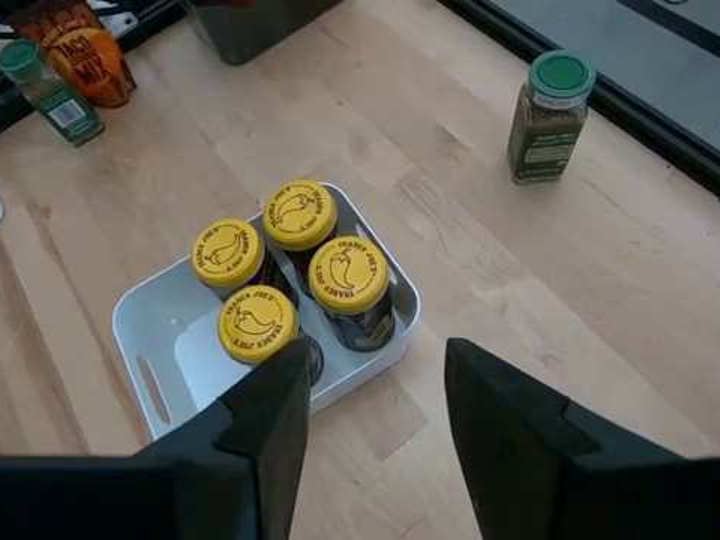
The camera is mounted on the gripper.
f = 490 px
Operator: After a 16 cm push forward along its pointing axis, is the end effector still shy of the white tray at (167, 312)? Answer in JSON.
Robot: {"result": true}
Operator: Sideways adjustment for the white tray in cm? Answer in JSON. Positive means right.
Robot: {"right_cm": -14.6}
